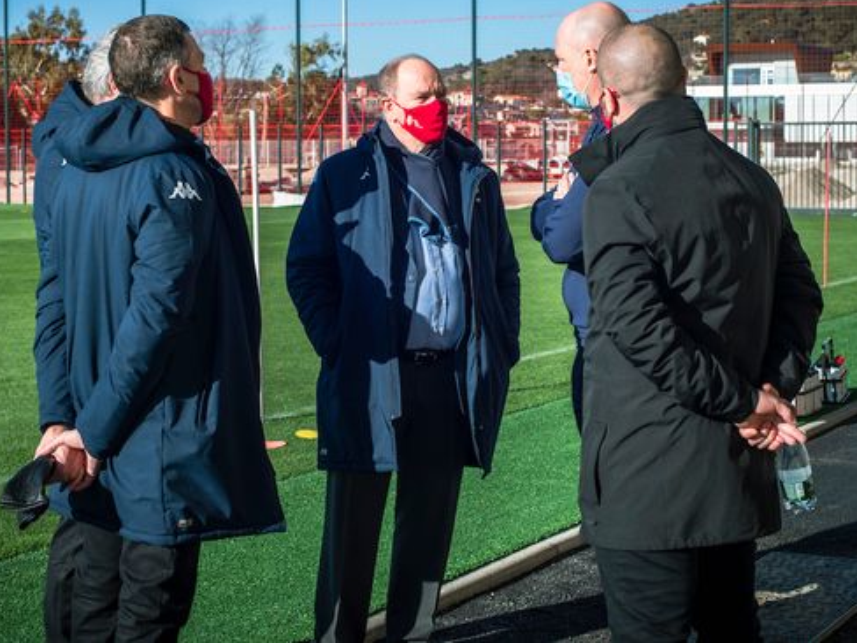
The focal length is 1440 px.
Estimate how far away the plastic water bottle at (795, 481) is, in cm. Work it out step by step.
Edges: (789, 444), (803, 512)
Real size ~ 21.7 cm
Apparent size = sqrt((803 - 789)**2 + (512 - 444)**2) = 69 px
Distance from the camera = focal length * real size / apparent size = 1440 * 21.7 / 69 = 452.9 cm
